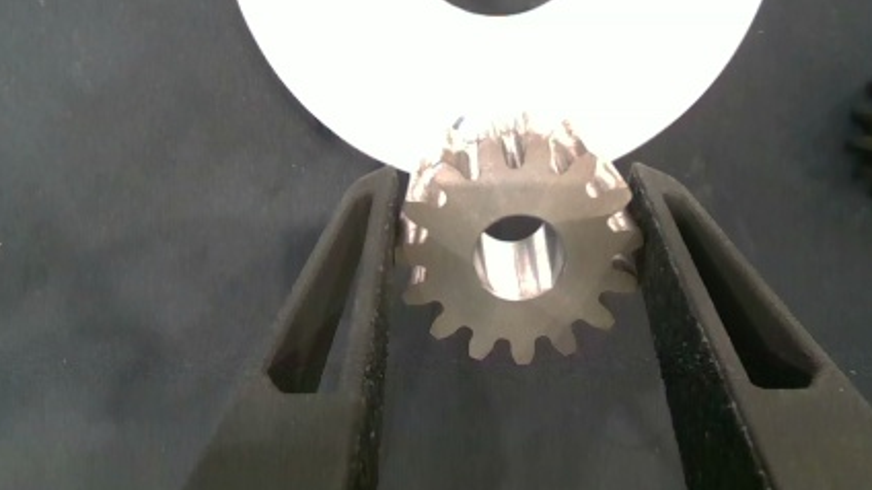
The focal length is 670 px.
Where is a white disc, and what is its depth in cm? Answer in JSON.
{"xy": [607, 60], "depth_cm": 17.0}
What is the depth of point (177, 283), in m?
0.197
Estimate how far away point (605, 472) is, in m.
0.208
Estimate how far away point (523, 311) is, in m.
0.112
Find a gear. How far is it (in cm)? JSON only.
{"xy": [519, 246], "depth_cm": 12.2}
